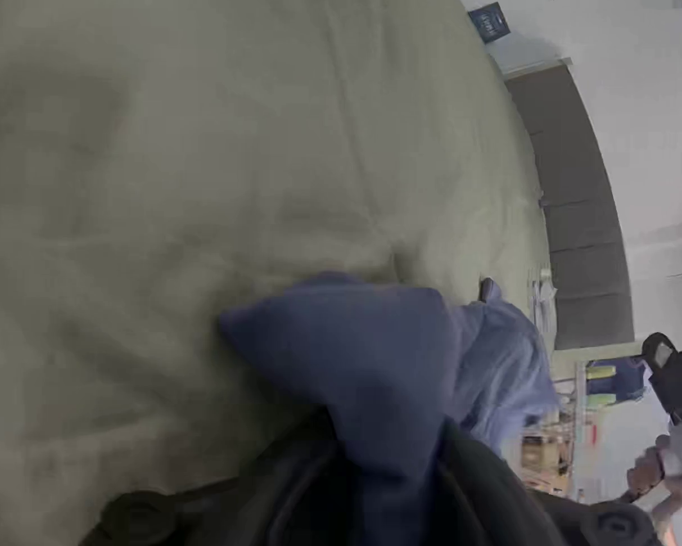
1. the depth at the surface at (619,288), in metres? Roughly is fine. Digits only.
0.74
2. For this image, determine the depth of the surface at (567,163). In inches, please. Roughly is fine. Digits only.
35
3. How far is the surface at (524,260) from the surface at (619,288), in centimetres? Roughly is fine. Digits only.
52
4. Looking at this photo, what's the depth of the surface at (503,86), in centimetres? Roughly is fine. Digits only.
93
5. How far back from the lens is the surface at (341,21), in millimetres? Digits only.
161
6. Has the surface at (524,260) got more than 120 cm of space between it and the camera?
Nope.
